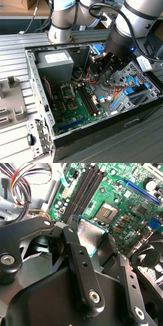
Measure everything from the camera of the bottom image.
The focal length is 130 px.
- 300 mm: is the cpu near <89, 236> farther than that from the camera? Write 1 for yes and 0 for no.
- 0
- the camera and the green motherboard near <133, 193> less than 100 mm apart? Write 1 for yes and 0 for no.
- 0
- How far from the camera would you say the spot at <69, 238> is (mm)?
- Roughly 102 mm
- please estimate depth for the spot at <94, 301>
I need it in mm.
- Roughly 63 mm
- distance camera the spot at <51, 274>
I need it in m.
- Roughly 0.074 m
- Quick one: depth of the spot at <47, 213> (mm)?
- Roughly 296 mm
